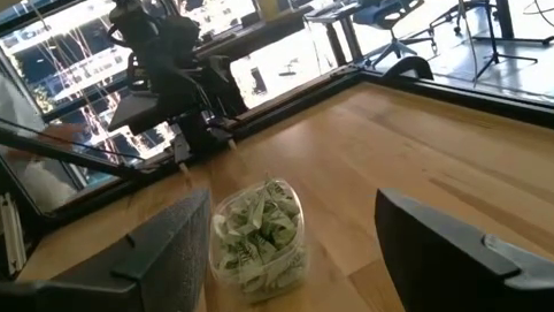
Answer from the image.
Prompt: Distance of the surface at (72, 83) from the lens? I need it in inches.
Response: Estimated at 123.3 in.

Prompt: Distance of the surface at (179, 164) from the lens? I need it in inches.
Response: Estimated at 28.6 in.

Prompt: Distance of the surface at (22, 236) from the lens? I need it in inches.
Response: Estimated at 26.0 in.

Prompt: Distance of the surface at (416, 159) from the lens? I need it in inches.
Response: Estimated at 18.0 in.

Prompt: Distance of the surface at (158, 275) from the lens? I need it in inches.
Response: Estimated at 2.6 in.

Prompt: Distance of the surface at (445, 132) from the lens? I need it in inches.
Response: Estimated at 19.1 in.

